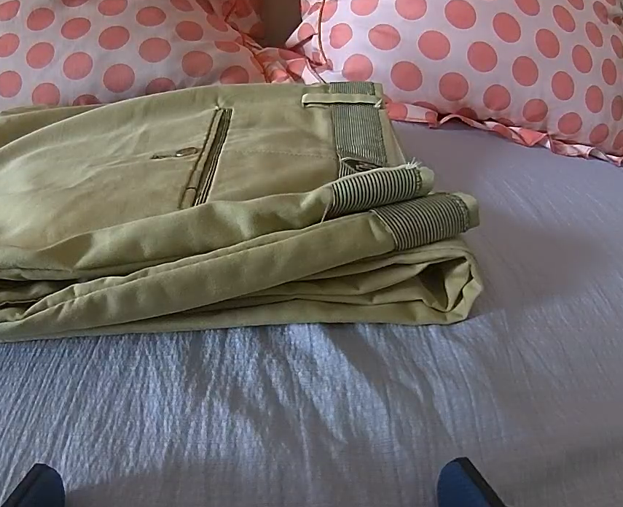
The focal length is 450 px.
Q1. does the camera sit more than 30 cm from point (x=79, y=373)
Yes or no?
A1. no

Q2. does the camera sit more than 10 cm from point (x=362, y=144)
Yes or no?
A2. yes

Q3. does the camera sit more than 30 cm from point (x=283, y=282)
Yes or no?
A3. no

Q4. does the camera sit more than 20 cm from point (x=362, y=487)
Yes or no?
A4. no

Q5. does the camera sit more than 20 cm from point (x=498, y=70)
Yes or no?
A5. yes

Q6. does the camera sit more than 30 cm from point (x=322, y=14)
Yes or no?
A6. yes

